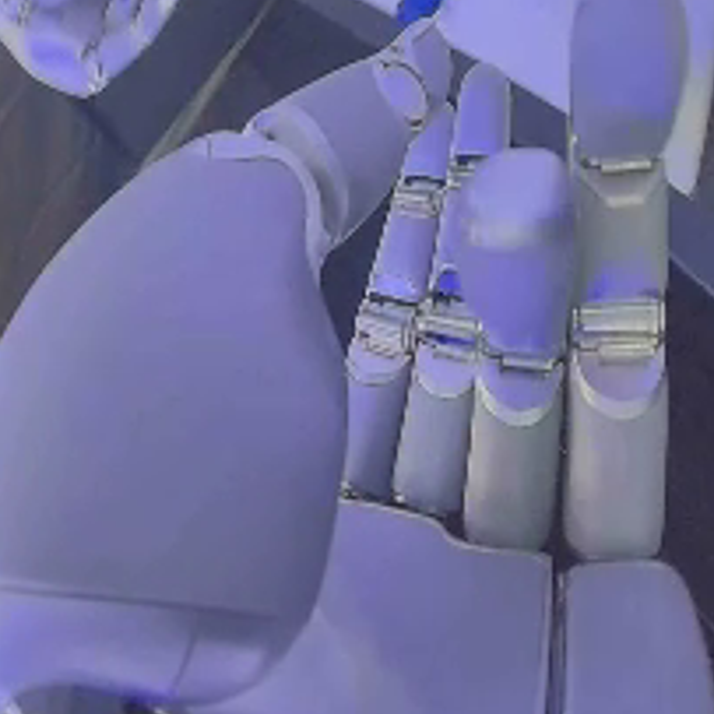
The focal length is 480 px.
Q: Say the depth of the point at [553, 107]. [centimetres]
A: 20
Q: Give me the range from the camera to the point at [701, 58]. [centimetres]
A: 12
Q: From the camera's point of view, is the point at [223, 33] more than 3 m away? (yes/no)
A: no
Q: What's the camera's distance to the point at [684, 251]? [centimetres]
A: 20
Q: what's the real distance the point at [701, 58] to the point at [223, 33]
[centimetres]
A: 138
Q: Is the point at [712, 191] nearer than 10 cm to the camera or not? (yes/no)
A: no
